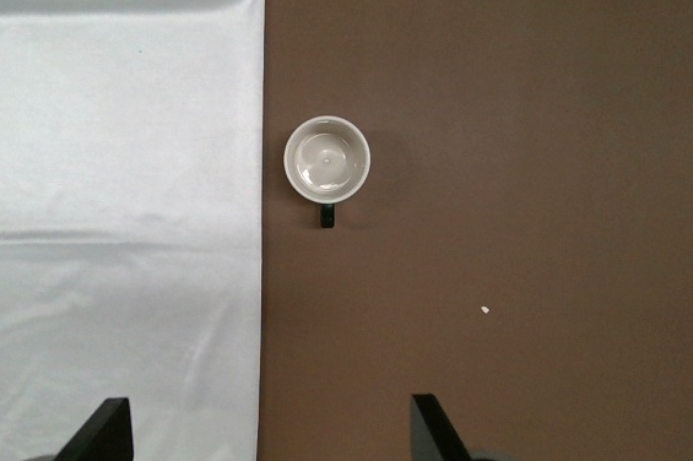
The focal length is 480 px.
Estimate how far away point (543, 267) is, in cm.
60.4
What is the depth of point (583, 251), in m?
0.599
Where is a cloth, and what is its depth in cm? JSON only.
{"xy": [86, 114], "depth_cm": 61.3}
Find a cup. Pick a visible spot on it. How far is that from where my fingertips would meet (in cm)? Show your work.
Where the fingertips would meet: at (272, 402), depth ≈ 16.4 cm
Cup: at (326, 151), depth ≈ 60.3 cm
Ahead = object depth - fingertip depth = 60.3 - 16.4 = 43.9 cm
Right of the fingertips ≈ 4.0 cm
Down from the fingertips ≈ -15.9 cm
Distance = sqrt(ahead^2 + right^2 + down^2) = sqrt(43.9^2 + 4.0^2 + (-15.9)^2) = 46.9 cm
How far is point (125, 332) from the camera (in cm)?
64.3
